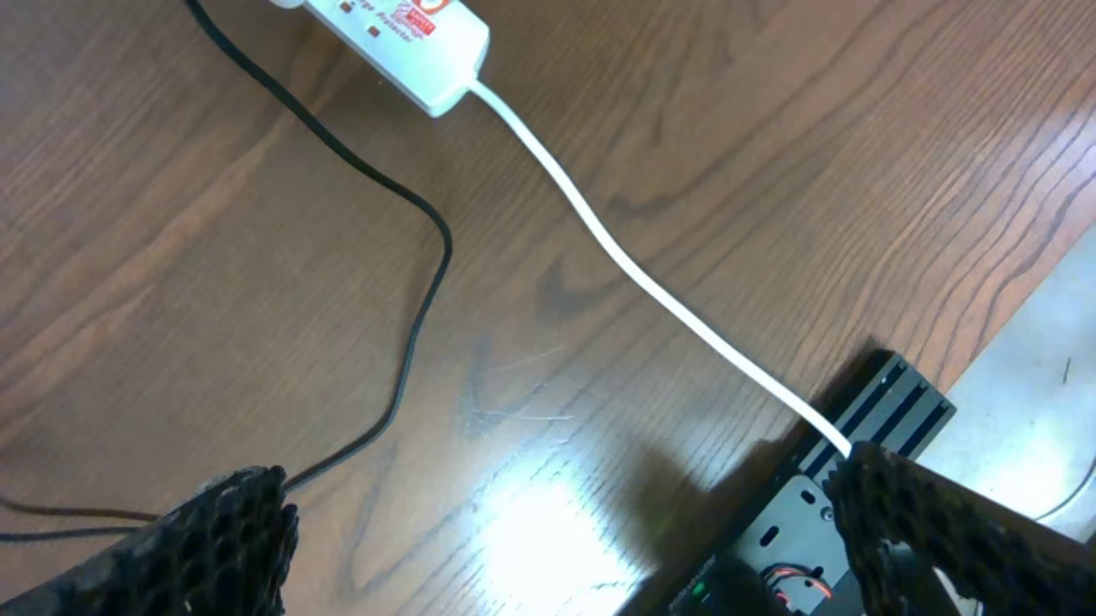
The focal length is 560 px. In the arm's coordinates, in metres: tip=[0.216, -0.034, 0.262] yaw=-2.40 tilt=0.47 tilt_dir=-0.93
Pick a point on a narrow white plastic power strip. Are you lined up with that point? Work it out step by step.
Narrow white plastic power strip: pixel (476, 88)
Spot straight below the gripper: (522, 375)
Error right in the image ≈ -0.031 m
Error up in the image ≈ 0.183 m
Image right, in the arm's axes = (cos(yaw), sin(yaw)) = (cos(-2.40), sin(-2.40)) = (-0.737, -0.675)
Image up, in the arm's axes = (-sin(yaw), cos(yaw)) = (0.675, -0.737)
Move = error right · image right + error up · image up = -0.031 · (-0.737, -0.675) + 0.183 · (0.675, -0.737) = (0.146, -0.114) m
Target = tip + move = (0.216, -0.034) + (0.146, -0.114) = (0.362, -0.148) m
Length of the move = √(0.146² + (-0.114)²) = 0.185 m
Lined up (within 0.02 m)? 0.185 ≥ 0.02, so no
